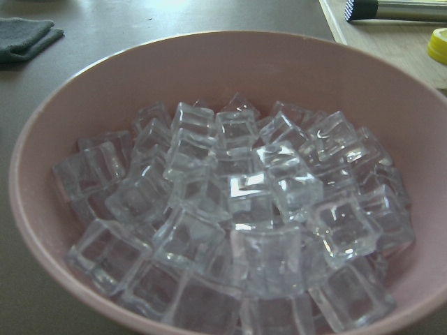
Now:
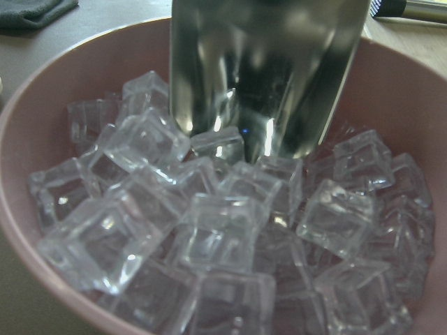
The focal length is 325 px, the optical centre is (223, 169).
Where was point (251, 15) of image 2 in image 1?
moved
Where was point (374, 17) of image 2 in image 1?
[348, 21]
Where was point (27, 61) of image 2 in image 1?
[15, 93]
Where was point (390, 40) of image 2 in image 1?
[364, 43]
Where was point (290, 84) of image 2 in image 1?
moved
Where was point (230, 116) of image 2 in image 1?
moved
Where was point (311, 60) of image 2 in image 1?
moved
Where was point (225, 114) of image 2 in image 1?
moved
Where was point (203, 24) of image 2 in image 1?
moved
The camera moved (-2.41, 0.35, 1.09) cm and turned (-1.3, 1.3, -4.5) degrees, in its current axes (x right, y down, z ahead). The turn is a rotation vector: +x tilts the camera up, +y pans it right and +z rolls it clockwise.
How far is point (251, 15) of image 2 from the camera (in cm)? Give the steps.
In image 1: it moved, so can't triangulate
Estimated depth: about 15.8 cm
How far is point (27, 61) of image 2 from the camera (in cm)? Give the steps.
In image 1: (15, 93)
Lens distortion: small
Corrected for the turn = (15, 93) rotated by (1.3, -1.3, 4.5) degrees = (10, 67)
Shift in x = 10 - 27 = -17 px
Pixels from centre = 10 - 223 = -213 px
Depth = (focal length * move right - pixels from centre * move ahead) / shift = (325 * (-2.41) - (-213) * 1.09) / (-17) = (-783.25 - (-232.17)) / (-17) = -551.08 / (-17) = 32.4 cm
